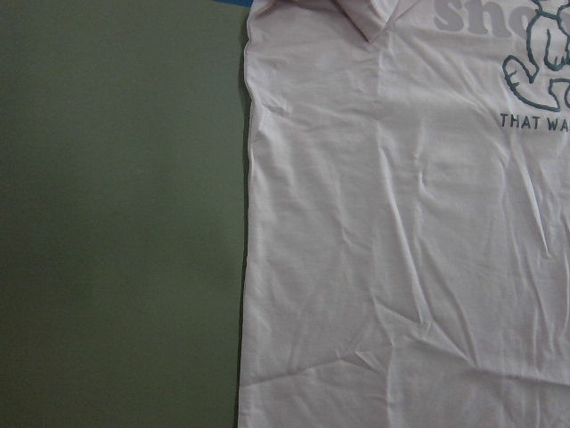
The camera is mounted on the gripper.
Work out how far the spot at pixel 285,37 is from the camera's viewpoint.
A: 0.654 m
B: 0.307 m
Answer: B
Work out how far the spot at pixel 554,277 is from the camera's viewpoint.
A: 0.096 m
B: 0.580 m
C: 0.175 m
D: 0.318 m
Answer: D
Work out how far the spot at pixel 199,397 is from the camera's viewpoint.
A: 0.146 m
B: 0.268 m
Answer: B
